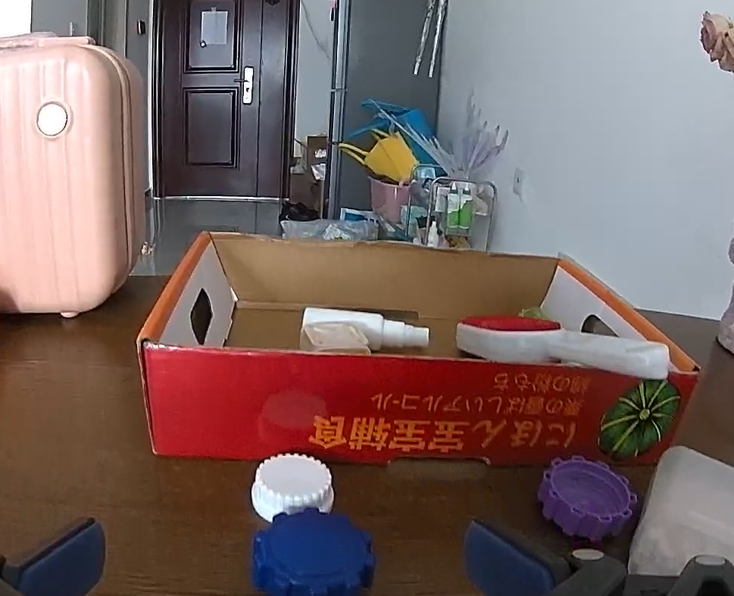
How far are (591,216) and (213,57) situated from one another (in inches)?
148.16

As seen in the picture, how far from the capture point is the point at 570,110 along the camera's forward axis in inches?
58.48

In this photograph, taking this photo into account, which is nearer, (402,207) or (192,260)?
(192,260)

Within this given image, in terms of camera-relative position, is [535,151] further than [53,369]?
Yes

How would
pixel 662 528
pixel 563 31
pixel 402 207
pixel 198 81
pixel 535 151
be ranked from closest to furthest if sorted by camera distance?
pixel 662 528, pixel 563 31, pixel 535 151, pixel 402 207, pixel 198 81

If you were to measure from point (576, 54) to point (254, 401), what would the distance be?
1524 mm

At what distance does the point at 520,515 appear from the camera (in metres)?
0.276

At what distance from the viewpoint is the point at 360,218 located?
112.66 inches

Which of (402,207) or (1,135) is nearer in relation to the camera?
(1,135)

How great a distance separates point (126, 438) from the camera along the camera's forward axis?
0.983ft

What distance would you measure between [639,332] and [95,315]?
0.441 m

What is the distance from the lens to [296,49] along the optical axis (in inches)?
168.16

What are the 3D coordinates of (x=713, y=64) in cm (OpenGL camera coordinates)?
(67.1, 46.6, -87.2)

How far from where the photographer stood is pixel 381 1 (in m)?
2.682

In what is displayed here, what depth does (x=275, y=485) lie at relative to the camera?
10.07 inches

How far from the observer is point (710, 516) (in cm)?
22.5

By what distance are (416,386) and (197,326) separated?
0.157m

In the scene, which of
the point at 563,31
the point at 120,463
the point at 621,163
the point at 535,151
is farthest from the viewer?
the point at 535,151

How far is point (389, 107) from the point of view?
2.651 metres

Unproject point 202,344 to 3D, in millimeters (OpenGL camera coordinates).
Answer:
(-106, -29, -357)

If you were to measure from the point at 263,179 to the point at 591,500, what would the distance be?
4.590 metres

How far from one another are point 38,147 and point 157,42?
14.586 ft

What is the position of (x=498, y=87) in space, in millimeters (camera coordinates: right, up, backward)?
(519, 819, -2053)
